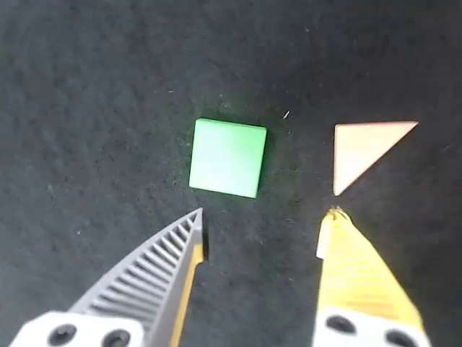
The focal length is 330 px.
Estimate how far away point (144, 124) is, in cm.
17.8
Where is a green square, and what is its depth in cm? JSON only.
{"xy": [227, 158], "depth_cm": 16.4}
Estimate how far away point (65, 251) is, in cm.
20.4
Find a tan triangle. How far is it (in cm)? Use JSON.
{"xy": [364, 150], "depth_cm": 15.8}
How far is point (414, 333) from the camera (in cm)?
7.0
